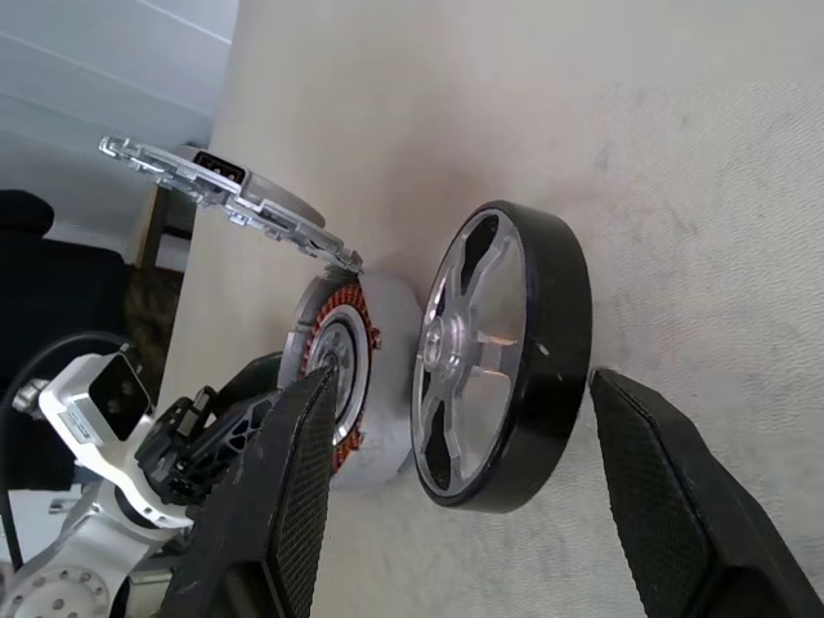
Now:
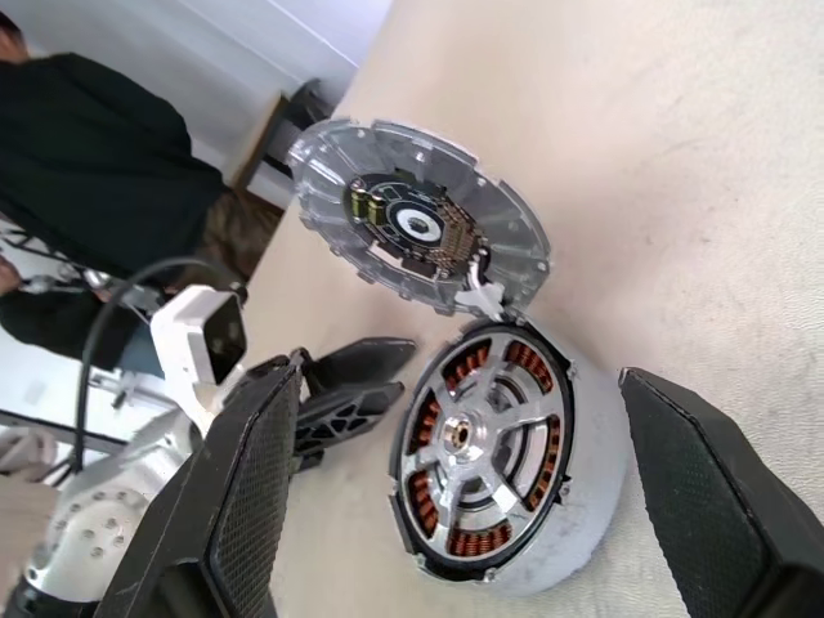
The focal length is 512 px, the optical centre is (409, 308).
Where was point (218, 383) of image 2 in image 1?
[123, 439]
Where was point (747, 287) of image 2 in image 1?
hidden
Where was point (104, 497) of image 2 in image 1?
[46, 581]
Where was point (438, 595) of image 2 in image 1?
[346, 555]
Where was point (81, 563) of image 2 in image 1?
out of view
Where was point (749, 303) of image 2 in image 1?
hidden
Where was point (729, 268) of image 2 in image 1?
hidden
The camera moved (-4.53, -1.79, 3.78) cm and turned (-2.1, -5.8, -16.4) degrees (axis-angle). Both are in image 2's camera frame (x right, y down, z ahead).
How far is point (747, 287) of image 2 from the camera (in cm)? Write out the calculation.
Same point in image 1: hidden, so can't triangulate
Depth by eye ≈ 14.8 cm
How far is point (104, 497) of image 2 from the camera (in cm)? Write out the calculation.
Same point in image 1: (46, 581)
Lens distortion: small
Corrected for the turn = (46, 581) rotated by (2.1, 5.8, 16.4) degrees = (70, 444)
Parallax in y = 444 - 497 = -53 px
Pixels from centre = 444 - 308 = 136 px
Depth = (focal length × move down - pixels from centre × move ahead) / parallax = (512 × (-1.79) - 136 × 3.78) / (-53) = (-916.48 - 514.08) / (-53) = -1430.56 / (-53) = 27.0 cm
